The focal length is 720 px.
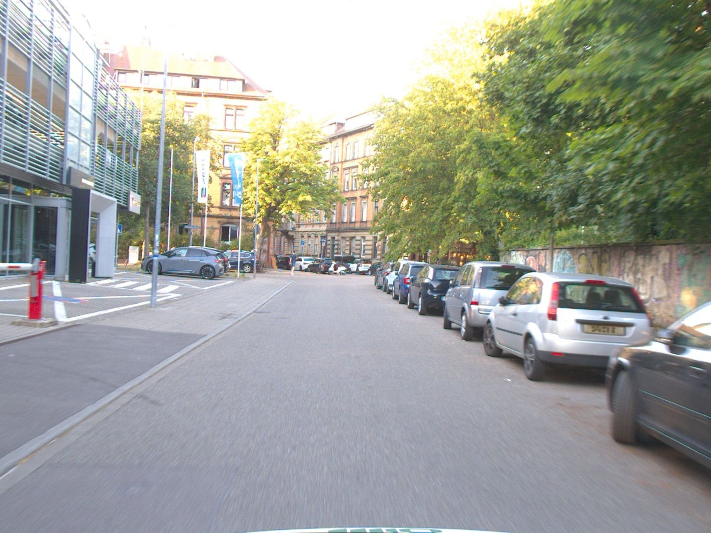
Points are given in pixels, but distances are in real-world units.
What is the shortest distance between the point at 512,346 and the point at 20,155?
60.3 feet

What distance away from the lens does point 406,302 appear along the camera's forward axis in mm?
26877

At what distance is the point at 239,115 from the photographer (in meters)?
68.3

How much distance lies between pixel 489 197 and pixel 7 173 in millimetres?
14655

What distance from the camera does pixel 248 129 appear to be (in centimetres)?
6827

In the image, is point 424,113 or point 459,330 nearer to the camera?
point 459,330

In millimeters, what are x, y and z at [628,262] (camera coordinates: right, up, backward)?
(7054, 89, -18604)

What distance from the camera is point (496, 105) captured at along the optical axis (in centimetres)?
1800

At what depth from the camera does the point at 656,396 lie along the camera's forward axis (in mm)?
6005

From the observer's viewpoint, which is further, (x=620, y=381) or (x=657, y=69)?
(x=657, y=69)

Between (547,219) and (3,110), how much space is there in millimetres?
14898

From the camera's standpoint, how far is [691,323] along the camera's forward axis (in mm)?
5765

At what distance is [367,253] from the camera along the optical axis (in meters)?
78.9

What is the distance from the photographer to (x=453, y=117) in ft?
104

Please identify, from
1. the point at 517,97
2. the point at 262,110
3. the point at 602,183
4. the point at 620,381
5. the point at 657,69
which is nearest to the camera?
the point at 620,381

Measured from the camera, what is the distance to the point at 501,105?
1766cm

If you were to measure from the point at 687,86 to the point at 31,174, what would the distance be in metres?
22.1

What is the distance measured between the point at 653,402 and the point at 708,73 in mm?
3446

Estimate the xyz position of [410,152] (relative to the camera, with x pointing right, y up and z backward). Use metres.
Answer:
(2.58, 5.10, -33.67)

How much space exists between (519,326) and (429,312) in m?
12.3

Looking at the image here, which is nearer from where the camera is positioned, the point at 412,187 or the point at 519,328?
the point at 519,328

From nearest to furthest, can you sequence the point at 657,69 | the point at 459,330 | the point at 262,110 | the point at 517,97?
the point at 657,69 < the point at 517,97 < the point at 459,330 < the point at 262,110

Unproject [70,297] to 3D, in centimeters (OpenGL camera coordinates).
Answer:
(-753, -79, -1887)
